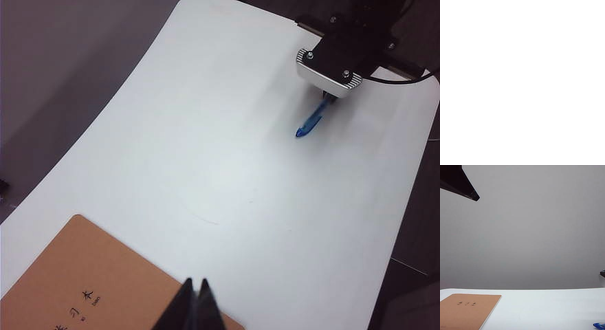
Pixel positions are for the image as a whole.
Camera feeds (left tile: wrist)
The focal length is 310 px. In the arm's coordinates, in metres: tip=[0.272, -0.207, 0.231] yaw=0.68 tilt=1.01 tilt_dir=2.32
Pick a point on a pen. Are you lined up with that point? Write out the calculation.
Pen: pixel (309, 122)
Where the gripper would land if lowered straight down: (242, 325)
Gap right in the image ≈ 0.098 m
Gap up in the image ≈ 0.254 m
Image right, in the arm's axes = (cos(yaw), sin(yaw)) = (cos(0.68), sin(0.68)) = (0.778, 0.629)
Image up, in the arm's axes = (-sin(yaw), cos(yaw)) = (-0.629, 0.778)
Move = gap right × image right + gap up × image up = 0.098 × (0.778, 0.629) + 0.254 × (-0.629, 0.778) = (-0.084, 0.259) m
Target = tip + move = (0.272, -0.207) + (-0.084, 0.259) = (0.188, 0.052) m
Distance to move = √((-0.084)² + 0.259²) = 0.272 m
Lined up (within 0.02 m)? 0.272 ≥ 0.02, so no
